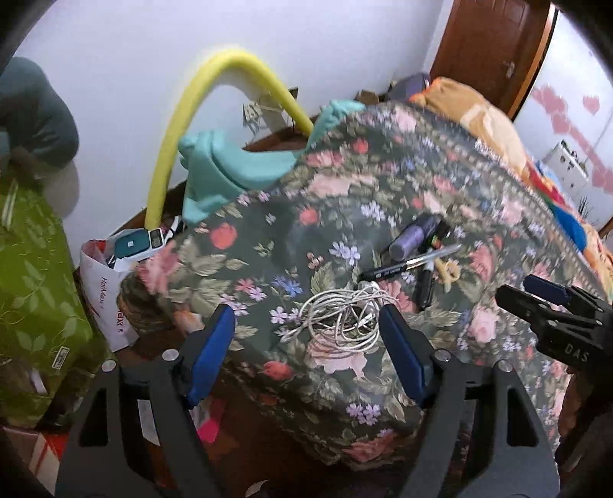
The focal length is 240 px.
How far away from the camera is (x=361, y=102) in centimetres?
132.7

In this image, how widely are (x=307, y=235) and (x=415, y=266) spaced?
0.380 feet

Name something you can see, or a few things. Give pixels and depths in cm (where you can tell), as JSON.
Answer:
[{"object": "white bag", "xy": [105, 291]}, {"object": "green sack", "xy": [34, 276]}, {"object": "yellow tube", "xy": [180, 126], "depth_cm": 59.3}, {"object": "purple tube", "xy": [415, 235], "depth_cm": 23.0}, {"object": "bed", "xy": [478, 199], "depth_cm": 34.0}, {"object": "tangled white cable", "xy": [340, 317]}]

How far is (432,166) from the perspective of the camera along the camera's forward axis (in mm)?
359

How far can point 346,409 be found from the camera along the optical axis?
0.464ft

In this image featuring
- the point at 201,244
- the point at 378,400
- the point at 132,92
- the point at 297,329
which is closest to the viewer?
the point at 378,400

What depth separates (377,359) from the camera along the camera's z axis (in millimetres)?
167

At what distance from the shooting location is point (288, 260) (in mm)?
220

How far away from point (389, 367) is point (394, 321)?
0.321 ft

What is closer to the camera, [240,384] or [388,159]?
[240,384]

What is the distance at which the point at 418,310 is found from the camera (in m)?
0.197

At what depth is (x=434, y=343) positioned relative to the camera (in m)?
0.172

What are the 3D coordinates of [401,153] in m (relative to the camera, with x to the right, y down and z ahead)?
(0.149, -0.149, 0.330)

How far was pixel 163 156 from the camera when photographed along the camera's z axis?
0.626 metres

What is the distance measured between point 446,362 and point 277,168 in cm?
70.4

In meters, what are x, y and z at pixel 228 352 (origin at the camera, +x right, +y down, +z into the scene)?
(-0.061, 0.082, 0.164)

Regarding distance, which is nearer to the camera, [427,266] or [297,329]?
[297,329]

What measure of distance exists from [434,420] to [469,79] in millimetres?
2923
